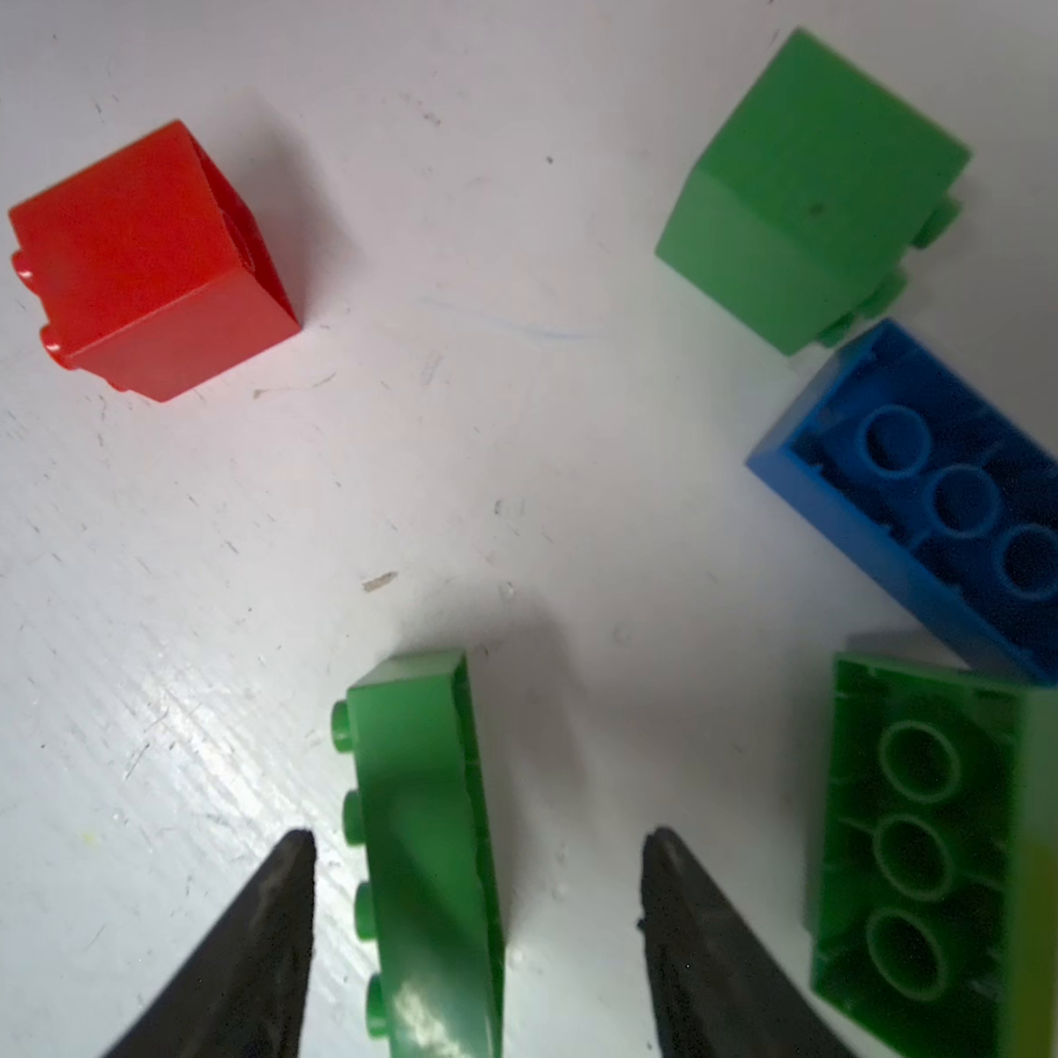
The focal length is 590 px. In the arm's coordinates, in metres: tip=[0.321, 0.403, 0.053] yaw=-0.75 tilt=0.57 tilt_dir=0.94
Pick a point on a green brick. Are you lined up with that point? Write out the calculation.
Green brick: pixel (822, 178)
Spot straight below the gripper: (497, 781)
Gap right in the picture ≈ 0.060 m
Gap up in the picture ≈ 0.109 m
Picture right, in the arm's axes = (cos(yaw), sin(yaw)) = (cos(-0.75), sin(-0.75)) = (0.732, -0.682)
Picture up, in the arm's axes = (-sin(yaw), cos(yaw)) = (0.682, 0.732)
Move = gap right * picture right + gap up * picture up = 0.060 * (0.732, -0.682) + 0.109 * (0.682, 0.732) = (0.118, 0.039) m
Goal = tip + move = (0.321, 0.403) + (0.118, 0.039) = (0.439, 0.442) m
Length of the move = sqrt(0.118^2 + 0.039^2) = 0.124 m
Lined up (within 0.02 m)? 0.124 >= 0.02, so no
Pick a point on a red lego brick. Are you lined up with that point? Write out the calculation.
Red lego brick: pixel (145, 266)
Spot straight below the gripper: (497, 781)
Gap right in the picture ≈ -0.065 m
Gap up in the picture ≈ 0.096 m
Picture right, in the arm's axes = (cos(yaw), sin(yaw)) = (cos(-0.75), sin(-0.75)) = (0.732, -0.682)
Picture up, in the arm's axes = (-sin(yaw), cos(yaw)) = (0.682, 0.732)
Move = gap right * picture right + gap up * picture up = -0.065 * (0.732, -0.682) + 0.096 * (0.682, 0.732) = (0.018, 0.115) m
Goal = tip + move = (0.321, 0.403) + (0.018, 0.115) = (0.339, 0.518) m
Length of the move = sqrt(0.018^2 + 0.115^2) = 0.116 m
Lined up (within 0.02 m)? 0.116 >= 0.02, so no
